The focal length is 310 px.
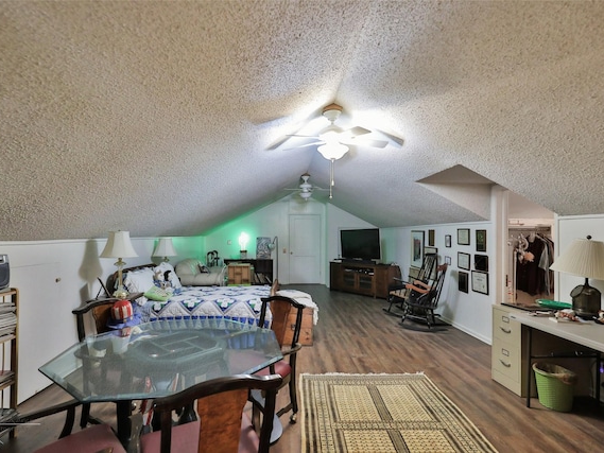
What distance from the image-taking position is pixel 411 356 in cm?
360

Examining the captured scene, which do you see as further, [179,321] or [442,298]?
[442,298]

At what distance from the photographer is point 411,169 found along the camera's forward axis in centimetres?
371

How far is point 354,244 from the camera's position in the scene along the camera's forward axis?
7536 millimetres

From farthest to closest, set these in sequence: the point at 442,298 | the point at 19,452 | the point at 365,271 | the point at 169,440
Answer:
the point at 365,271
the point at 442,298
the point at 19,452
the point at 169,440

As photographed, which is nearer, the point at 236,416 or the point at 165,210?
the point at 236,416

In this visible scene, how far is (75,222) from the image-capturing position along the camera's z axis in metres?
2.56

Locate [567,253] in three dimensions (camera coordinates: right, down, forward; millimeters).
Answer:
(2229, 224, 2664)

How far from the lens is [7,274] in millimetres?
1932

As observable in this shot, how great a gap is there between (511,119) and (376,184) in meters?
2.70

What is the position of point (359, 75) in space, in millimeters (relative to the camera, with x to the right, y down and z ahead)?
(400, -1061, 2177)

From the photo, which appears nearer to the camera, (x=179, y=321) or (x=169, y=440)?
(x=169, y=440)

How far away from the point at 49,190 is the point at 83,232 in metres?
1.24

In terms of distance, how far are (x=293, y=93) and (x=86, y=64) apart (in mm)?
1307

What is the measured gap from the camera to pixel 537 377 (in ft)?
8.65

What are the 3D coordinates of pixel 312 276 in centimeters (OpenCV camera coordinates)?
(28, 137, 842)

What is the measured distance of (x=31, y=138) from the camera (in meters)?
1.37

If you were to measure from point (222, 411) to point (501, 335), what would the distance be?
288 centimetres

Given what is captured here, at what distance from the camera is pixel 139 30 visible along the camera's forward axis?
3.70ft

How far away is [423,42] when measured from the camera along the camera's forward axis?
1672mm

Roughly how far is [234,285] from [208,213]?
49.6 inches

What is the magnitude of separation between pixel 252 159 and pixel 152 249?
110 inches

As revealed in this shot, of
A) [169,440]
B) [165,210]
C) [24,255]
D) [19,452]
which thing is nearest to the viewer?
[169,440]
